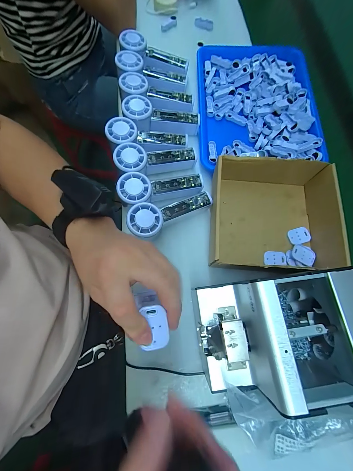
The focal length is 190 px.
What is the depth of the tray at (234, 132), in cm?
43.4
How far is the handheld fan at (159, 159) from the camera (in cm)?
37.0
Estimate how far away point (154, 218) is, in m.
0.321
